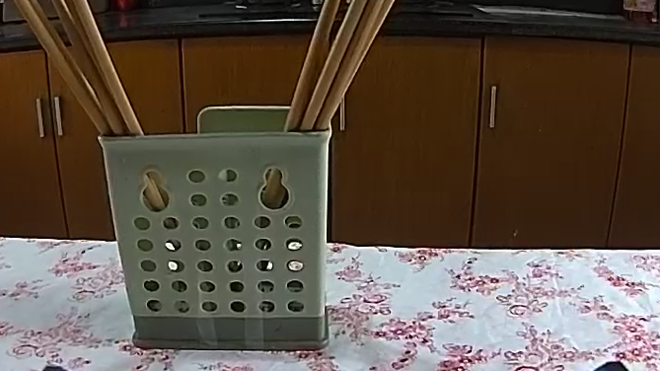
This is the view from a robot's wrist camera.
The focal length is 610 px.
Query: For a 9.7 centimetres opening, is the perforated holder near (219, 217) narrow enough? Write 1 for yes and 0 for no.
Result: 0
